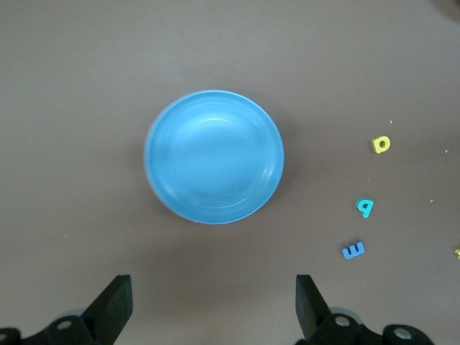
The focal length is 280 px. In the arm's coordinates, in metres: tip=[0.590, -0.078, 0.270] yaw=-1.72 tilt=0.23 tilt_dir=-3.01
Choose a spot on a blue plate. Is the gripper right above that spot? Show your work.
Blue plate: pixel (214, 154)
Spot straight below the gripper: (213, 163)
Error right in the picture ≈ 0.002 m
Error up in the picture ≈ 0.014 m
Picture right, in the arm's axes = (cos(yaw), sin(yaw)) = (cos(-1.72), sin(-1.72)) = (-0.149, -0.989)
Picture up, in the arm's axes = (-sin(yaw), cos(yaw)) = (0.989, -0.149)
Move = error right × picture right + error up × picture up = 0.002 × (-0.149, -0.989) + 0.014 × (0.989, -0.149) = (0.014, -0.004) m
Target = tip + move = (0.590, -0.078) + (0.014, -0.004) = (0.604, -0.082) m
Distance to move = √(0.014² + (-0.004)²) = 0.015 m
Lined up (within 0.02 m)? 0.015 < 0.02, so yes
